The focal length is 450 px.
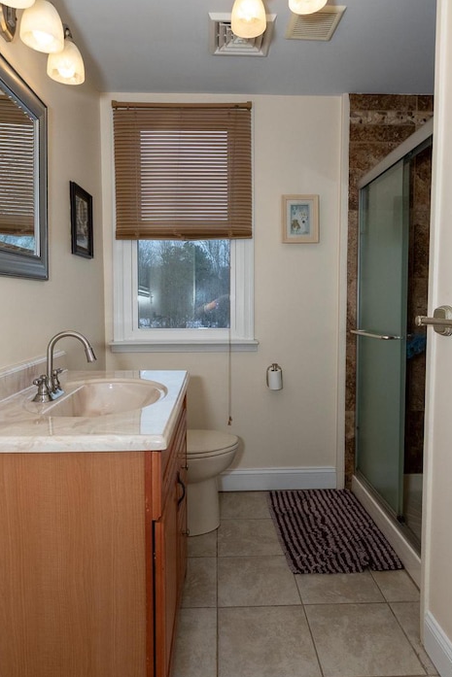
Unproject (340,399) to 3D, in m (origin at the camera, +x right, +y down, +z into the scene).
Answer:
(0.67, 0.35, 2.61)

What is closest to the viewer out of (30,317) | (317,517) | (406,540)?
(30,317)

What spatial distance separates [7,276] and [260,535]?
162cm

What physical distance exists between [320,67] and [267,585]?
2339 mm

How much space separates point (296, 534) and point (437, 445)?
101 centimetres

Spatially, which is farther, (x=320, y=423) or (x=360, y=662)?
(x=320, y=423)

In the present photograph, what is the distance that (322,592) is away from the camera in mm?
1747

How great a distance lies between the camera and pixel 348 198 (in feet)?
8.15

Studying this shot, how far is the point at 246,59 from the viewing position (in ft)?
6.74

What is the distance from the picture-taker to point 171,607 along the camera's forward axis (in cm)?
125

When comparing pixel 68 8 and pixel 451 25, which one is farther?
pixel 68 8

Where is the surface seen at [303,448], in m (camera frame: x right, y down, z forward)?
(0.46, 0.65, 2.65)

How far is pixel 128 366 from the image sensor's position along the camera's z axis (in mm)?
2590

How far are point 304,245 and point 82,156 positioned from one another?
1261 millimetres

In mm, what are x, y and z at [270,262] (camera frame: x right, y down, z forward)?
(258, -437, 2541)

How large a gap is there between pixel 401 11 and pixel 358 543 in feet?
7.39

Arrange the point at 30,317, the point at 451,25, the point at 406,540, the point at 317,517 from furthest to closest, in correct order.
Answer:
the point at 317,517 > the point at 406,540 > the point at 30,317 > the point at 451,25

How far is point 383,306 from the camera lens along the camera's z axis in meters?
2.20

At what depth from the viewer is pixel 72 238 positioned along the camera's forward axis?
196cm

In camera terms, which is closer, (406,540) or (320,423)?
(406,540)

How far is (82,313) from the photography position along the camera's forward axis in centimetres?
216

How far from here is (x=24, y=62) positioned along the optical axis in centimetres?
145

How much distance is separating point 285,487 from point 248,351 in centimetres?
84
